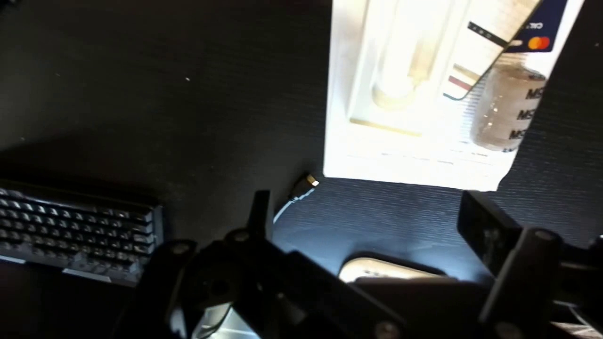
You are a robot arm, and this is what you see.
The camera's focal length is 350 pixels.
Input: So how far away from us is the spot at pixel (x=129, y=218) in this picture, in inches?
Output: 19.6 in.
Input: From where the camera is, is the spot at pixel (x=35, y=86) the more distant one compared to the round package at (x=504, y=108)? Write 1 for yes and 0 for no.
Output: 1
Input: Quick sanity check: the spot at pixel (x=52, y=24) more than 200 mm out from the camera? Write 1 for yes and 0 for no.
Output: 1
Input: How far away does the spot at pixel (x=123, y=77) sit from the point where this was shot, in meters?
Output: 0.418 m.
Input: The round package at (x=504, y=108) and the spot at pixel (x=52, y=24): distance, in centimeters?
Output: 49.3 cm.
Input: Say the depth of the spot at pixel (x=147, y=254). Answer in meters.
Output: 0.529 m.
